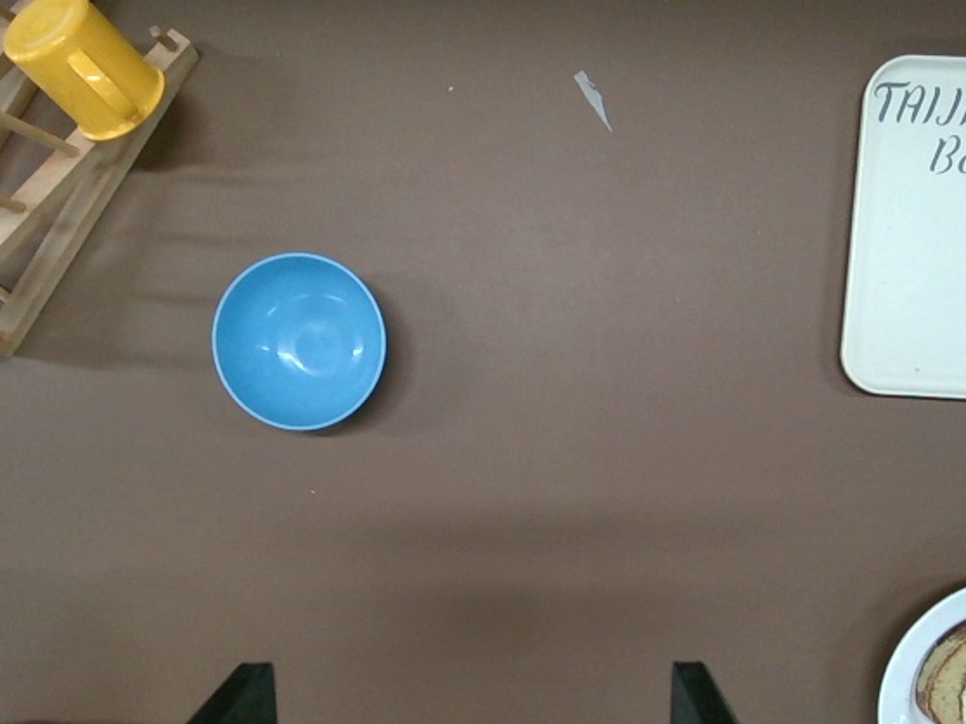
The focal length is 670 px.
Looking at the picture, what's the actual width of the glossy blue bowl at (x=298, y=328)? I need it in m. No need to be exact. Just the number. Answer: 0.13
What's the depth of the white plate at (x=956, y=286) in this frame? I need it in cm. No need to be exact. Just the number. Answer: 53
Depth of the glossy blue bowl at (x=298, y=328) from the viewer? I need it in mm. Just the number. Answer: 550
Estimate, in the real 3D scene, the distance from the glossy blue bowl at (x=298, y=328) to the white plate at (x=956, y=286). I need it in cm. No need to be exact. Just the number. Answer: 53
